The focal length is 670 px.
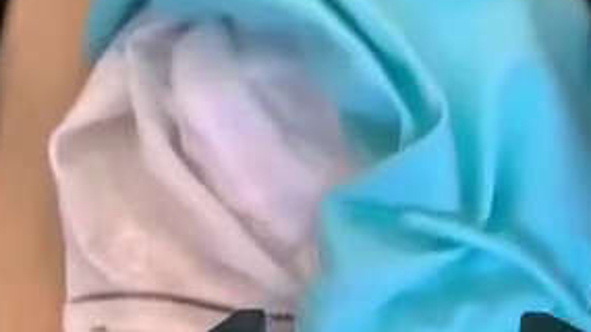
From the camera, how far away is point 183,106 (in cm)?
27.2

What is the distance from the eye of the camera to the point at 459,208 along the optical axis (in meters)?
0.196

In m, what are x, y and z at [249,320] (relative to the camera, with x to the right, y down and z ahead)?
(-0.006, 0.022, 0.096)

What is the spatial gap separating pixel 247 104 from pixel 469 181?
0.099 metres

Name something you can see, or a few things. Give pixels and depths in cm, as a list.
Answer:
- turquoise garment [442, 123]: 18.6 cm

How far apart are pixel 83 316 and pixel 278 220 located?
0.101m

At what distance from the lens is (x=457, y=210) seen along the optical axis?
19.6cm

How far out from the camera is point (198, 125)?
268mm

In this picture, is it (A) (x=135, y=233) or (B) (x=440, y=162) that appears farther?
(A) (x=135, y=233)

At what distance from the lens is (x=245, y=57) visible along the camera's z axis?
264 mm

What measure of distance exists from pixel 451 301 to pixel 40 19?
0.300m

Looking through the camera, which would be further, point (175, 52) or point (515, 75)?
point (175, 52)

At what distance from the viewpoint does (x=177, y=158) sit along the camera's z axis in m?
0.275

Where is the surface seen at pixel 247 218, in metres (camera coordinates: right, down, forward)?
(-0.018, 0.021, 0.261)

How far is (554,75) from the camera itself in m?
0.201

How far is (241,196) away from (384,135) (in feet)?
0.248

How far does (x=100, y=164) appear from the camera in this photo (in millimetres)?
301
